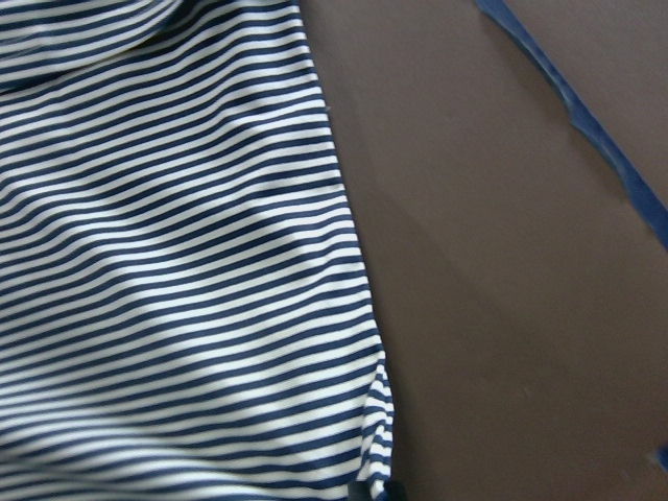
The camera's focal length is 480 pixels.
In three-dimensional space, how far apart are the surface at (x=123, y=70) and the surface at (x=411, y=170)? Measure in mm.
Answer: roughly 146 millimetres
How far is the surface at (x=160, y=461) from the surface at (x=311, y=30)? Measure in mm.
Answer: roughly 201 millimetres
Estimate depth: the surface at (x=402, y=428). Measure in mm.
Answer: roughly 214 millimetres
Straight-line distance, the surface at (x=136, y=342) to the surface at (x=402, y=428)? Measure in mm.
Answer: roughly 126 millimetres
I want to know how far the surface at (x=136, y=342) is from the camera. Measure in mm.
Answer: roughly 219 millimetres
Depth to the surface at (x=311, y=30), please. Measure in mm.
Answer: roughly 221 millimetres
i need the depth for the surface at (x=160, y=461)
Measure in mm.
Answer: roughly 205 millimetres
